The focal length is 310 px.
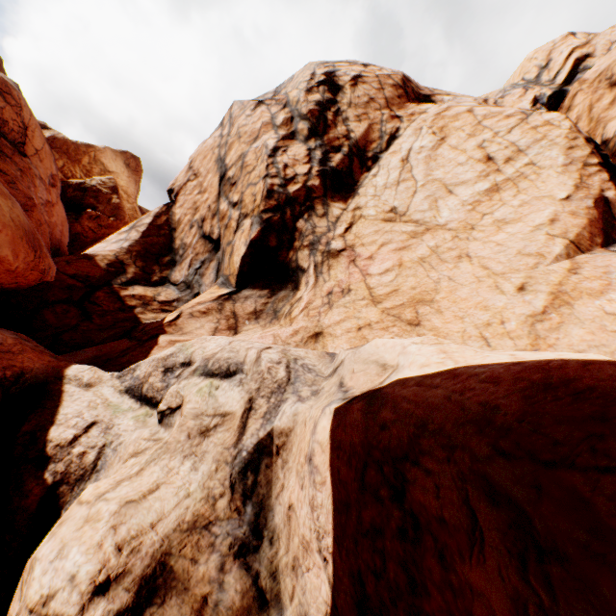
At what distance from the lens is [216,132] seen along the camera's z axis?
22.2m

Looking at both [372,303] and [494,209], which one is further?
[494,209]

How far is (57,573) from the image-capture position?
2820mm

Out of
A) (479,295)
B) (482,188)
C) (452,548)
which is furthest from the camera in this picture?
(482,188)

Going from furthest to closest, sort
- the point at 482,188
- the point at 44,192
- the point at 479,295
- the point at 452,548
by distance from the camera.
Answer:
1. the point at 44,192
2. the point at 482,188
3. the point at 479,295
4. the point at 452,548

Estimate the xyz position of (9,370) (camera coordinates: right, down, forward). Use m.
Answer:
(-6.29, 1.31, 6.48)

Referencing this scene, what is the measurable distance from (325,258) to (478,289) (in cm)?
598

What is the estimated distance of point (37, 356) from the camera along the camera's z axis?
7242 mm

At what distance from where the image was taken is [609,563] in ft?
3.09

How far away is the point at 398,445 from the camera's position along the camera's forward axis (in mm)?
1779

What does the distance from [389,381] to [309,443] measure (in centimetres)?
93

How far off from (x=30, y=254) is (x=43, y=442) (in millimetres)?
7824

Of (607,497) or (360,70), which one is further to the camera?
(360,70)

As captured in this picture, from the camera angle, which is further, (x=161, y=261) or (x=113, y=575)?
(x=161, y=261)

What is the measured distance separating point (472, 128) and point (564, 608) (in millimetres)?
18390

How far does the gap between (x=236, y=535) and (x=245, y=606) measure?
578 millimetres

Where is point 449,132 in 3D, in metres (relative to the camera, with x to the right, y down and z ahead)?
(7.04, -8.77, 15.38)

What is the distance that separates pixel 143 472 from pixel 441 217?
43.3 feet

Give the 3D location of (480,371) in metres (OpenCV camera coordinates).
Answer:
(1.16, 0.42, 2.06)

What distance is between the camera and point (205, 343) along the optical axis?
7.01m

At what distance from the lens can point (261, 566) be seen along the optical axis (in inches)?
124

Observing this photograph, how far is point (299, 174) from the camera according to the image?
50.3 ft

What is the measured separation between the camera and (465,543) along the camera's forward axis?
3.94 feet
